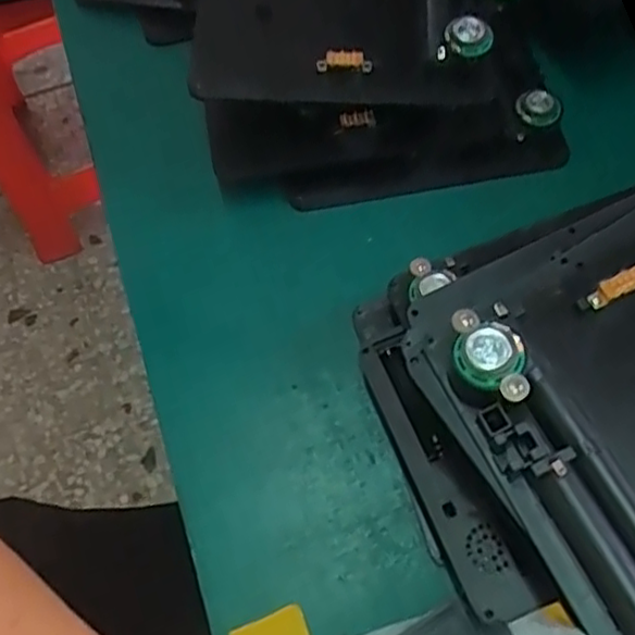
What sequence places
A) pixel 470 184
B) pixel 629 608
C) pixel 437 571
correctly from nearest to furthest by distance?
pixel 629 608
pixel 437 571
pixel 470 184

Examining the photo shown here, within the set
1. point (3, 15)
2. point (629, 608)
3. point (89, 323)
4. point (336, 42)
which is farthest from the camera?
point (89, 323)

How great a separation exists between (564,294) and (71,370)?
3.240 ft

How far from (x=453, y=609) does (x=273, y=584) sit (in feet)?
0.21

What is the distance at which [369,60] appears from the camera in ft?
0.99

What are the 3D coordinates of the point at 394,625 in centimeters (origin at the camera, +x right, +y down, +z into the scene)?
(2.7, 10.9, 25.9)

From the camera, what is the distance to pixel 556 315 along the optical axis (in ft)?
0.74

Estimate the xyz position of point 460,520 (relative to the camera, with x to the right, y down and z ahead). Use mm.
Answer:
(49, 69, 249)

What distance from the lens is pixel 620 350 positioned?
0.22 meters

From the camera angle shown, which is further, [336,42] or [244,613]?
[336,42]

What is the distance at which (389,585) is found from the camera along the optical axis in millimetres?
265

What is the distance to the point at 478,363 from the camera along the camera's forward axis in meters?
0.21

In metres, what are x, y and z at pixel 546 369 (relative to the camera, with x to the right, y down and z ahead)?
(0.067, 0.015, 0.212)

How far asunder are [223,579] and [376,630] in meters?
0.06

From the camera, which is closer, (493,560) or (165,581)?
(493,560)

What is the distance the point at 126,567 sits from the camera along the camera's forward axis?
47.9 cm

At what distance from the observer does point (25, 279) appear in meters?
1.19

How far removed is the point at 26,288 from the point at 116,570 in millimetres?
815

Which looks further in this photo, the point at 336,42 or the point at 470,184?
the point at 470,184

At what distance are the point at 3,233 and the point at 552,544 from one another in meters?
1.17

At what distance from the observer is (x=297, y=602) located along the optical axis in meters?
0.26

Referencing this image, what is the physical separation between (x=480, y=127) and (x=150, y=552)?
0.34 meters

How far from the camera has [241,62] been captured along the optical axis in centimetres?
31.3
